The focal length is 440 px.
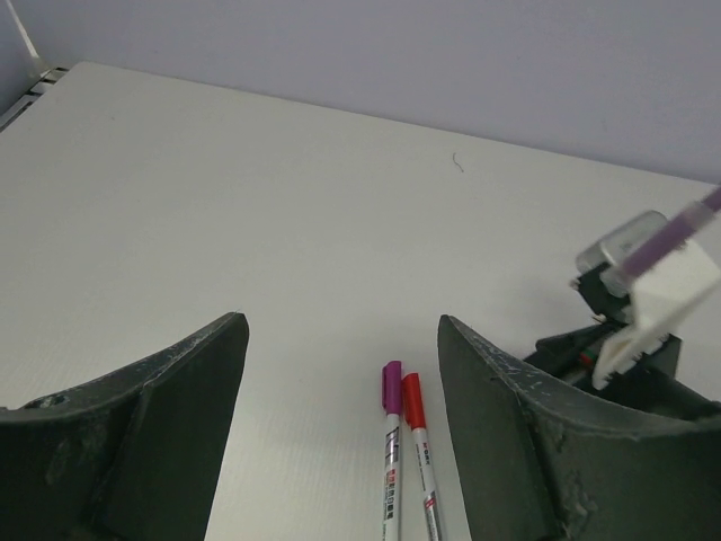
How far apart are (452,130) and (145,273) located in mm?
384

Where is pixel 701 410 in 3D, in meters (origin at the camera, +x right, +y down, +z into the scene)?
(0.167, 0.067, 0.213)

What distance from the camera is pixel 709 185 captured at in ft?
1.779

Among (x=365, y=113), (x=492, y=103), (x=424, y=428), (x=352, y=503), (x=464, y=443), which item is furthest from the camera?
(x=365, y=113)

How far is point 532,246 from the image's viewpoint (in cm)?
44.5

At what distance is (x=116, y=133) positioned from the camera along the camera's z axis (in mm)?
469

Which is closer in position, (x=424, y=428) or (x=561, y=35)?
(x=424, y=428)

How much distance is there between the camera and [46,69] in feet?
1.822

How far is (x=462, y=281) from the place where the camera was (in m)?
0.407

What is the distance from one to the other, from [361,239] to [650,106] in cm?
35.6

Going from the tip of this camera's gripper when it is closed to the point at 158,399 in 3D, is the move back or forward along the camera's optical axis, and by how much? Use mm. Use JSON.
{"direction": "back", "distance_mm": 64}

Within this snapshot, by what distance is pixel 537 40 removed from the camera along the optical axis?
442mm

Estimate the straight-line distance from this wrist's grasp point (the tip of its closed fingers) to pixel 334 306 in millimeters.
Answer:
226

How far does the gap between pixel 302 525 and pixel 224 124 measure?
1.359 feet

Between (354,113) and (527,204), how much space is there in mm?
234

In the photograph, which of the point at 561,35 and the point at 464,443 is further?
the point at 561,35

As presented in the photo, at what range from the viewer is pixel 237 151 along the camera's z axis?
1.558 ft

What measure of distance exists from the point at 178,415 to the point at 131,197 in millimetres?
384

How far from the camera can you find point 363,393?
13.00 inches

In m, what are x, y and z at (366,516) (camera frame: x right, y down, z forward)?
(0.005, 0.156, 0.281)

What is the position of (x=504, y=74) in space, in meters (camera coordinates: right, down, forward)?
(0.158, -0.216, 0.476)

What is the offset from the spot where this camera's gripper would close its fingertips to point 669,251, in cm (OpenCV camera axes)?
(13.8, -2.8, 4.7)

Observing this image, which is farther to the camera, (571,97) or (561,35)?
(571,97)

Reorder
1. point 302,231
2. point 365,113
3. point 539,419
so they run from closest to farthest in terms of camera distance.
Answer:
point 539,419 → point 302,231 → point 365,113

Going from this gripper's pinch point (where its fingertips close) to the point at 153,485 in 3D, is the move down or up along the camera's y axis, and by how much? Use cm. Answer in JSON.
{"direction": "down", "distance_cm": 2.2}

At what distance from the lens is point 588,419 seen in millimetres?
65

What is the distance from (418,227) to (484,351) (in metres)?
0.341
